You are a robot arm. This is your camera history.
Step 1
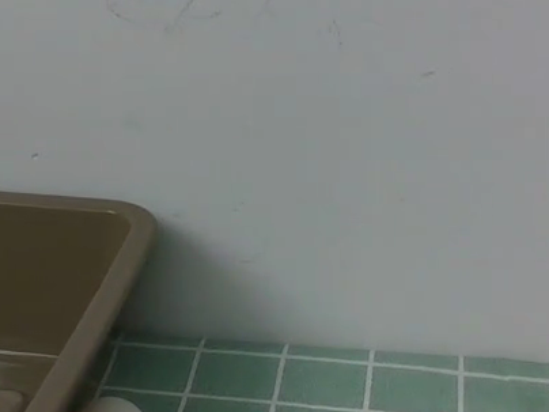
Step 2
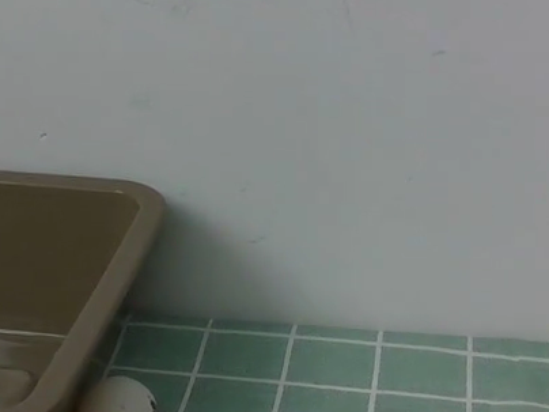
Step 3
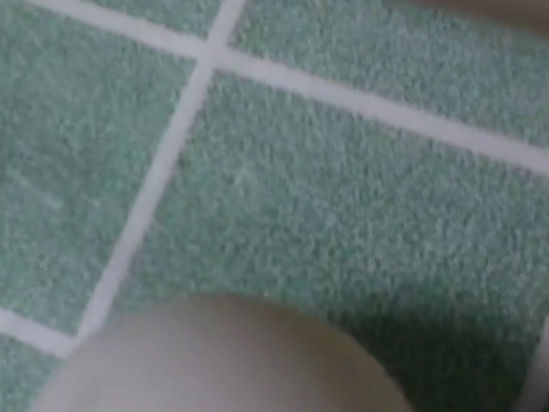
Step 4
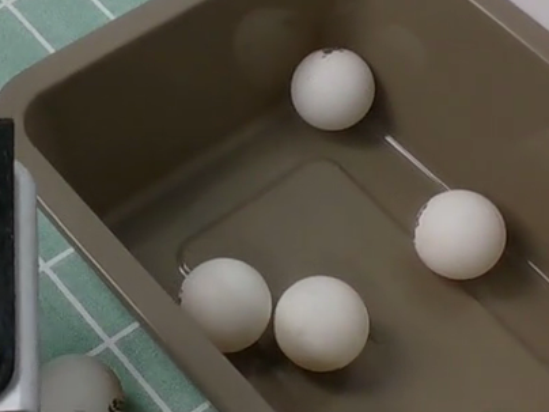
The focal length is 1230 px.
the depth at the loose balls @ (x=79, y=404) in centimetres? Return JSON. {"result_cm": 50}
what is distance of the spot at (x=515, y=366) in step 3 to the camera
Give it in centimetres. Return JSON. {"result_cm": 14}
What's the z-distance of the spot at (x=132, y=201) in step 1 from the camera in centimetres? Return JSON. {"result_cm": 70}
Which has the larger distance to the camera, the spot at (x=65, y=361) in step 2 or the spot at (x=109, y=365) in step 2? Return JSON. {"result": "spot at (x=109, y=365) in step 2"}
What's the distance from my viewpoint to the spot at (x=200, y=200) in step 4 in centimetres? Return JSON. {"result_cm": 59}
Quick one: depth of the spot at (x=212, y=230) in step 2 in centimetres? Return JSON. {"result_cm": 70}
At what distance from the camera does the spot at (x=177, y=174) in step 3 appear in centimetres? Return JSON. {"result_cm": 15}
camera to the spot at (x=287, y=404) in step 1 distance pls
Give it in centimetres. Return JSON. {"result_cm": 66}
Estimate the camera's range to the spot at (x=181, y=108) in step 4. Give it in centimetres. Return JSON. {"result_cm": 59}
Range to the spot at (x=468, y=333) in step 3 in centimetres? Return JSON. {"result_cm": 14}
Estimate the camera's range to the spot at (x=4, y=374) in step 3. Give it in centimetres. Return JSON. {"result_cm": 15}
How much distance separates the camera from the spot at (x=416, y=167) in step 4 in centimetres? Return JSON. {"result_cm": 62}
